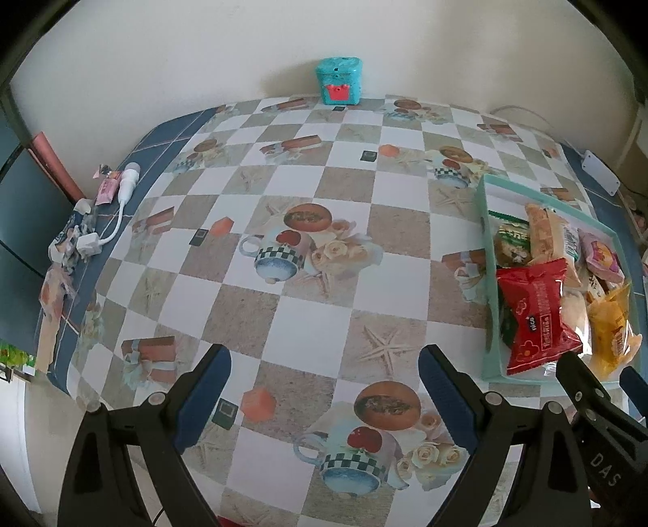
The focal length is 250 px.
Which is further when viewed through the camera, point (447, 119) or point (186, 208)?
point (447, 119)

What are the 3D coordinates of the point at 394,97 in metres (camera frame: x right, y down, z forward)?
(0.145, -0.367, 0.392)

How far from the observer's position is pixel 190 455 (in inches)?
6.28

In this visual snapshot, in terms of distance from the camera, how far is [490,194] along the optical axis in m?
0.253

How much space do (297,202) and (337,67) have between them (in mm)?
287

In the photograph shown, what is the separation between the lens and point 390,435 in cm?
16.0

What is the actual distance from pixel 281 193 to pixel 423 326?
22.1 centimetres

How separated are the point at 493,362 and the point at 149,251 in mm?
406

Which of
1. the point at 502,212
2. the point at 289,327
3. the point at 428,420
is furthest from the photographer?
the point at 502,212

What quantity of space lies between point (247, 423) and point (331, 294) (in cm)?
13.6

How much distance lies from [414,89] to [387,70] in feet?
0.226

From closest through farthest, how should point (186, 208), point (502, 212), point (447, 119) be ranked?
1. point (502, 212)
2. point (186, 208)
3. point (447, 119)

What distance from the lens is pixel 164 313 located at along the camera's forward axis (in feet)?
0.766

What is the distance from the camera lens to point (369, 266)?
0.231 metres

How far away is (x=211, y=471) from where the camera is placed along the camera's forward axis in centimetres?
15.3

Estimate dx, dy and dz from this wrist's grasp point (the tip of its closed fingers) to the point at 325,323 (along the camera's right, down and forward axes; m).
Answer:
(0.003, 0.004, 0.081)

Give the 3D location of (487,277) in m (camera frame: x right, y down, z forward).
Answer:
(0.162, -0.002, 0.206)

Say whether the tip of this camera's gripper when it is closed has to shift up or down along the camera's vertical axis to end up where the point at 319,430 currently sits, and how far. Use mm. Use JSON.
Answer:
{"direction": "down", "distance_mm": 83}

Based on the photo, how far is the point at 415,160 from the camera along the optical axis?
0.295m

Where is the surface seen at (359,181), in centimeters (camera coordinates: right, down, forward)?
(4.4, -11.9, 28.5)

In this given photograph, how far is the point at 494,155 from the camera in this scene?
0.292m

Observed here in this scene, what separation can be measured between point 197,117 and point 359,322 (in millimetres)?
628

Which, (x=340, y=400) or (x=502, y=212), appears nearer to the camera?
(x=340, y=400)

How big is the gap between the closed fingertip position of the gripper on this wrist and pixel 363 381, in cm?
7.9

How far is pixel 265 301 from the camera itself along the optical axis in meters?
0.227

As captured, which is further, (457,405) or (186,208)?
(186,208)

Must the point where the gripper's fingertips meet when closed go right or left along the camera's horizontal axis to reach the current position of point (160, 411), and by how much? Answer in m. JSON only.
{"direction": "left", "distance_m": 0.052}
